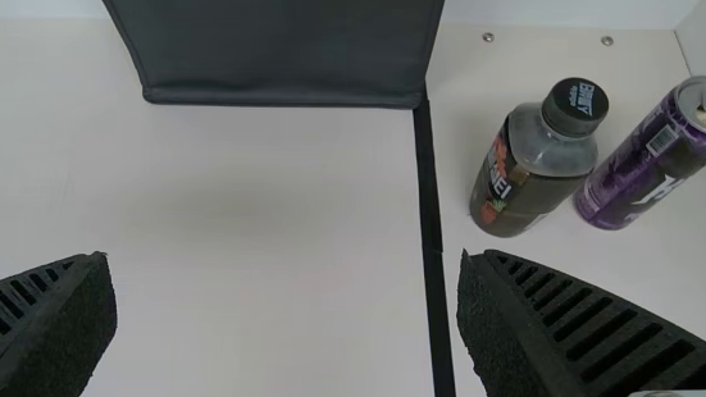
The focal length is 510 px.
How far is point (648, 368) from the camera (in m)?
0.07
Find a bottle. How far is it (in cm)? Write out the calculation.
Position in the image: (533, 158)
Edges: (502, 124), (576, 188)
Size in pixels = √((576 − 502)² + (188 − 124)²) = 98 px
Real size ≈ 7.5 cm
Distance from the camera = focal length × real size ÷ size in pixels = 510 × 7.5 ÷ 98 = 39.0 cm
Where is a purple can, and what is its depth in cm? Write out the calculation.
Position in the image: (661, 156)
Edges: (636, 125), (682, 182)
Size in pixels = √((682 − 636)² + (182 − 125)²) = 73 px
Real size ≈ 5.7 cm
Distance from the camera = focal length × real size ÷ size in pixels = 510 × 5.7 ÷ 73 = 39.8 cm
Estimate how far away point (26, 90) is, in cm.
54.8
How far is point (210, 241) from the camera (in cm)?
47.5
